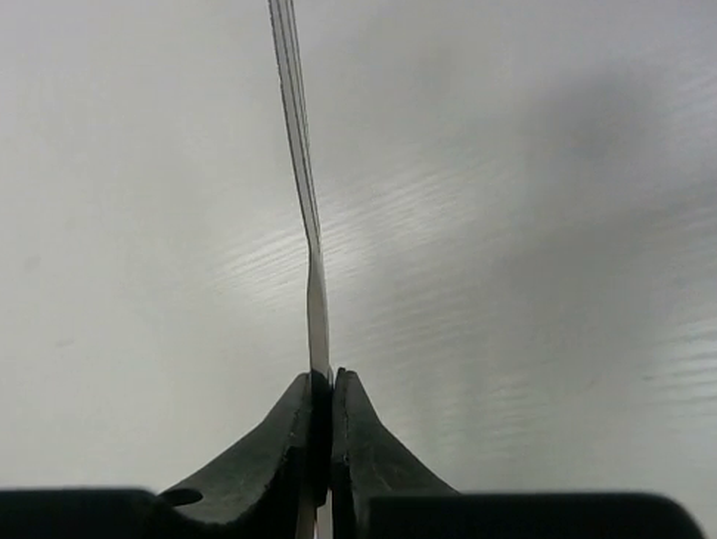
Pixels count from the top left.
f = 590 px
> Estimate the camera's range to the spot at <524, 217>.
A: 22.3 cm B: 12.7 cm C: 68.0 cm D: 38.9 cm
A
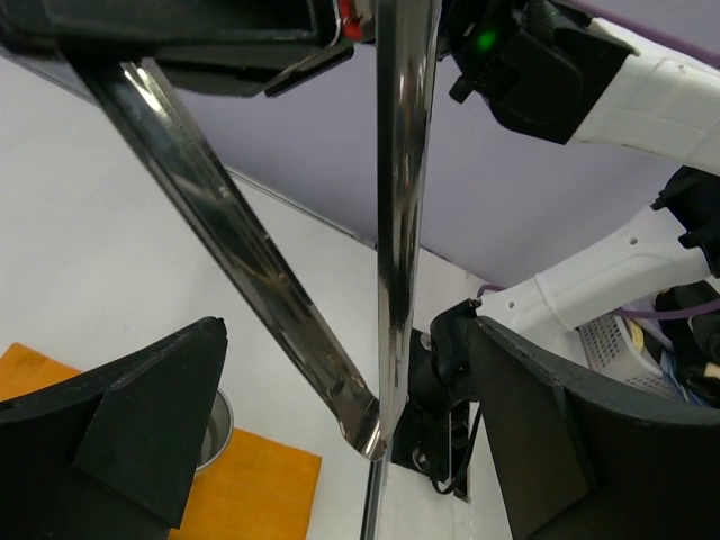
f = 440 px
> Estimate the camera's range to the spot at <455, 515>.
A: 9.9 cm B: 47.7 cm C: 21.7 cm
B
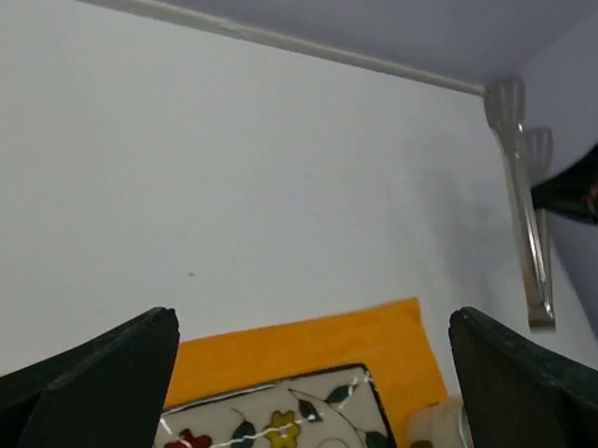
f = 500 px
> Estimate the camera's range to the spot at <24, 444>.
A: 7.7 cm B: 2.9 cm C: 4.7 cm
A
